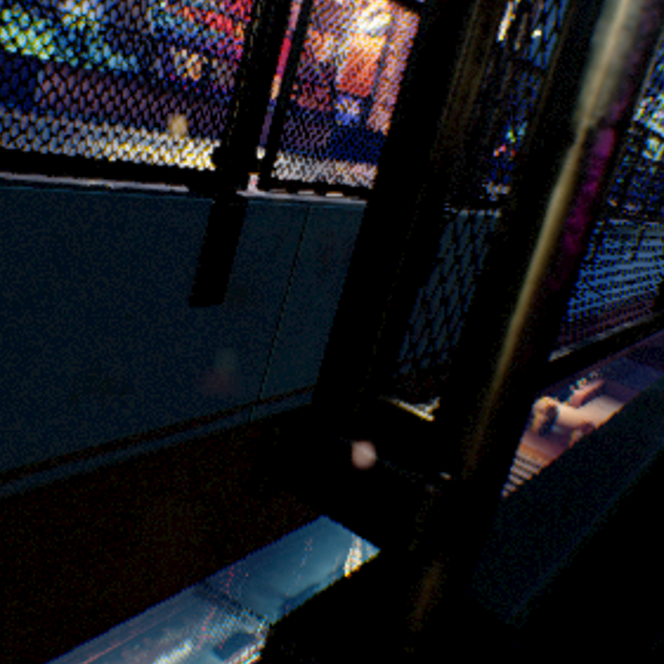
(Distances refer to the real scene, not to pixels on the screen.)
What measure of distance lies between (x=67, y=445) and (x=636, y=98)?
321cm

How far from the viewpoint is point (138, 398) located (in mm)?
3723

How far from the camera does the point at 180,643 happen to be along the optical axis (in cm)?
2815

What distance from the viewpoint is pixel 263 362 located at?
180 inches

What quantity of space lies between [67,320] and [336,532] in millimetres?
36678

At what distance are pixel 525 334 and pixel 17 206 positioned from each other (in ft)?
8.01

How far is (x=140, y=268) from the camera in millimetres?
3381

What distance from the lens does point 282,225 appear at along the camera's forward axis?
4.18m

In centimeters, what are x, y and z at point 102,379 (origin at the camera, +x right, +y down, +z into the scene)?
(-108, 21, 346)

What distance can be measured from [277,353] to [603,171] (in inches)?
157

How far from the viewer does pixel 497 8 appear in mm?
879

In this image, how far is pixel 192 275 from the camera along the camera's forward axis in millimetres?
3706

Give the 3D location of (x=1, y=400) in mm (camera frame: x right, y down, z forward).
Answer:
(-1363, 273, 3011)

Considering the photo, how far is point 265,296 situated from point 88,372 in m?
1.25

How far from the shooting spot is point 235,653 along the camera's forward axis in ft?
88.0

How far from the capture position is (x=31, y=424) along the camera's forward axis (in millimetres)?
3201

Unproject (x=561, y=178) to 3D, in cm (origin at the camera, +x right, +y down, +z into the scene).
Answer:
(21, -14, 70)
